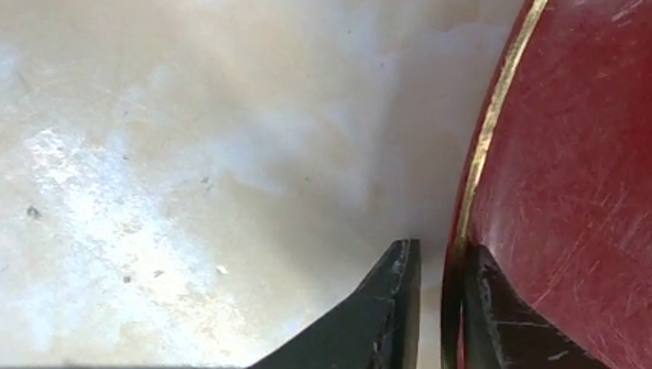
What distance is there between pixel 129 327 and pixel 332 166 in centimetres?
5.8

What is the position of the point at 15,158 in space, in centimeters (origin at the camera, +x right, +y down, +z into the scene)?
(-5.9, -0.5, 13.7)

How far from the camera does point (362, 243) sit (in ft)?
0.489

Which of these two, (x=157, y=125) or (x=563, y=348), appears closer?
(x=563, y=348)

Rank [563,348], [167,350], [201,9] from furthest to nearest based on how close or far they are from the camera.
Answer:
[167,350], [201,9], [563,348]

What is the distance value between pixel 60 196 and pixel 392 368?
8.1cm

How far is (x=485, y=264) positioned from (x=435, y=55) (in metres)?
0.044

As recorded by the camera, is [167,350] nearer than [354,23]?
No

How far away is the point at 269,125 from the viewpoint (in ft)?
0.451

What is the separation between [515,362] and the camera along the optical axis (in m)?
0.078

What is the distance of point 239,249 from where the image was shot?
148mm

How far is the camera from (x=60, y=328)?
0.499 feet

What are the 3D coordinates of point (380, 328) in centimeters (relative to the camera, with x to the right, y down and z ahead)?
(0.8, 2.0, 9.3)

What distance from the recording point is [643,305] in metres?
0.158

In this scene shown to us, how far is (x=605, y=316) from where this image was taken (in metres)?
0.158

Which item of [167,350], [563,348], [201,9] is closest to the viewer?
[563,348]

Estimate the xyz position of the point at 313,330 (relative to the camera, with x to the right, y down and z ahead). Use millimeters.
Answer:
(-1, 21, 95)

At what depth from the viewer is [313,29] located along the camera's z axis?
0.428 feet

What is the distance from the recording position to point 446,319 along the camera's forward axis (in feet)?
0.467

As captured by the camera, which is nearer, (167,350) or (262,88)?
(262,88)

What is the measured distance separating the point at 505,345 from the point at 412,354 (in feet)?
0.197

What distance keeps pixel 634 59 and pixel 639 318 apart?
0.068m

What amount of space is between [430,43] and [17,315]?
0.341 ft
